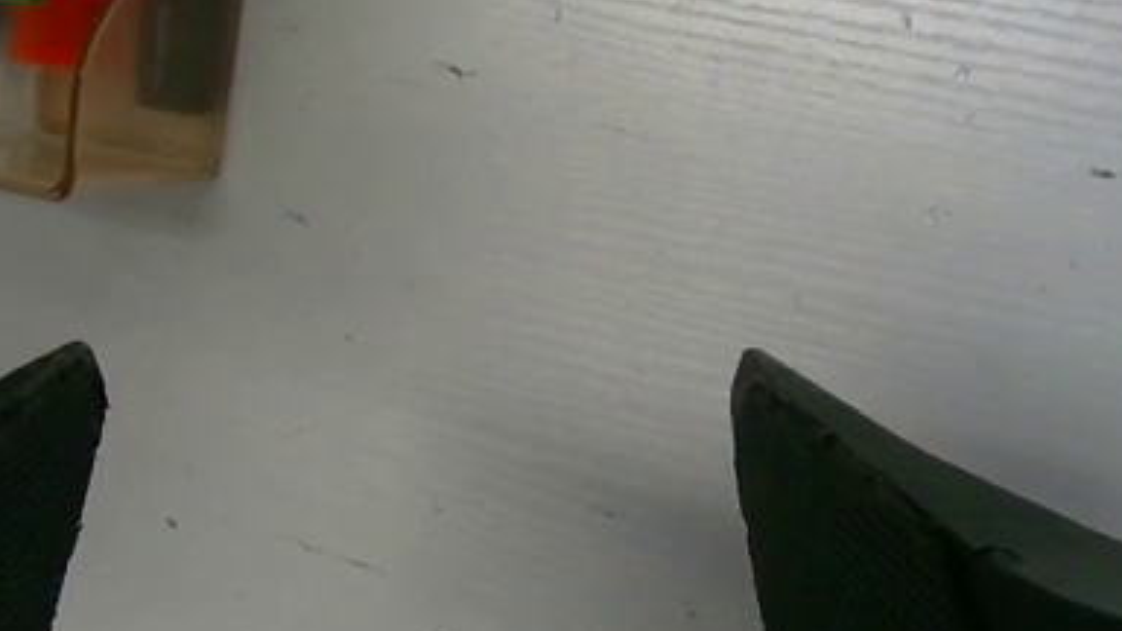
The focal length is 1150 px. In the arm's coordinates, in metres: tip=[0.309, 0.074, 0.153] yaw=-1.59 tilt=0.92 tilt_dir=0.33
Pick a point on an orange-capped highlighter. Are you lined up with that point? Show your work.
Orange-capped highlighter: pixel (56, 30)
Where the gripper would land if it went straight down: (674, 293)
Error right in the picture ~ -0.170 m
Error up in the picture ~ 0.069 m
Picture right, in the arm's axes = (cos(yaw), sin(yaw)) = (cos(-1.59), sin(-1.59)) = (-0.019, -1.000)
Picture up, in the arm's axes = (-sin(yaw), cos(yaw)) = (1.000, -0.019)
Move = error right * picture right + error up * picture up = -0.170 * (-0.019, -1.000) + 0.069 * (1.000, -0.019) = (0.072, 0.169) m
Target = tip + move = (0.309, 0.074) + (0.072, 0.169) = (0.381, 0.243) m
Length of the move = sqrt(0.072**2 + 0.169**2) = 0.184 m
Lined up (within 0.02 m)? 0.184 >= 0.02, so no
